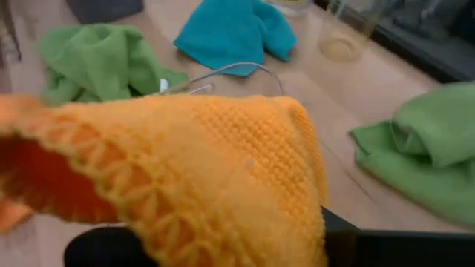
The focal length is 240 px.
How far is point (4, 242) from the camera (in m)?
0.233
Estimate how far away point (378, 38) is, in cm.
41.2
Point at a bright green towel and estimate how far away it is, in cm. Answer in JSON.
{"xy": [416, 151], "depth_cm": 24.9}
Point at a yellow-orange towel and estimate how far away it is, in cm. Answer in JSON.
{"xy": [195, 167], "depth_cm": 5.9}
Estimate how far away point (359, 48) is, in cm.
36.3
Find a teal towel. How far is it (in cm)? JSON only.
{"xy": [234, 28], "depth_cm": 37.1}
